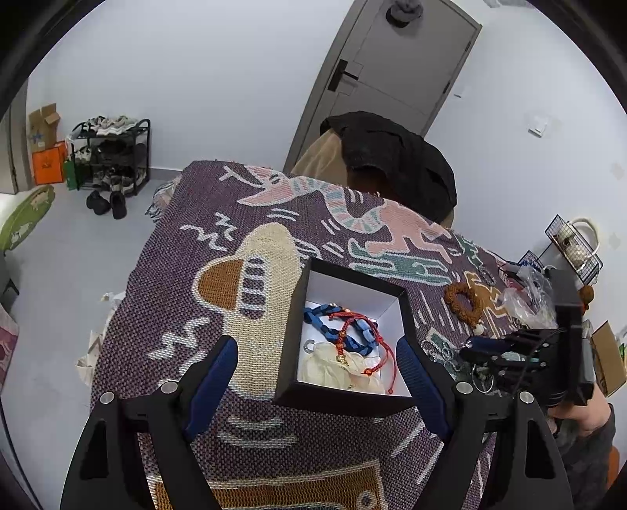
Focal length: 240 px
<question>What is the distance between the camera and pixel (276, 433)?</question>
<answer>15.2 cm</answer>
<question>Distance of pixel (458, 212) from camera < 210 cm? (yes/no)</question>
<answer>yes</answer>
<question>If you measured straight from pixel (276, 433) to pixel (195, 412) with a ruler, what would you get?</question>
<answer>11.7 cm</answer>
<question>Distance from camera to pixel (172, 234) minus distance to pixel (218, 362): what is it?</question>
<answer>14.7 cm</answer>
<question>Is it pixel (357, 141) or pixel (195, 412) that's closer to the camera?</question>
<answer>pixel (195, 412)</answer>
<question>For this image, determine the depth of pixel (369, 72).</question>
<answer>110.6 cm</answer>
